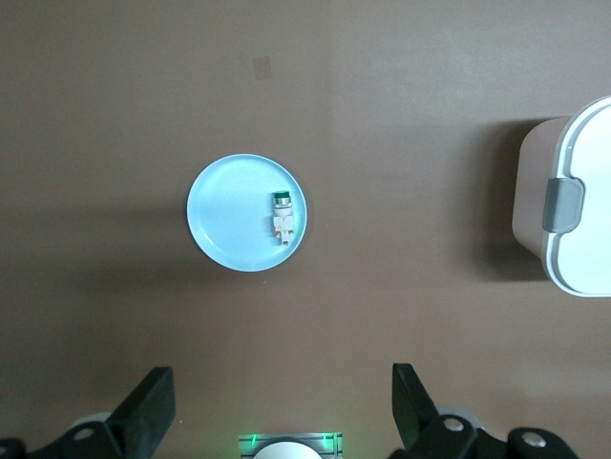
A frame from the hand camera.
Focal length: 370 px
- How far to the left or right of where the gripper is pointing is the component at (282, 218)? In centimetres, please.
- 3.0cm left
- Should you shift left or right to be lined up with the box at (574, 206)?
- Right
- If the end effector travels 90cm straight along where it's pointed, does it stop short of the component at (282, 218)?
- Nope
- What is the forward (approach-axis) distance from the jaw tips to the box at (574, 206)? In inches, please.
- Around 10.5in
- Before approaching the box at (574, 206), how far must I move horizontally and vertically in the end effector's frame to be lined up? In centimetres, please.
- 31.7cm right, 7.1cm up
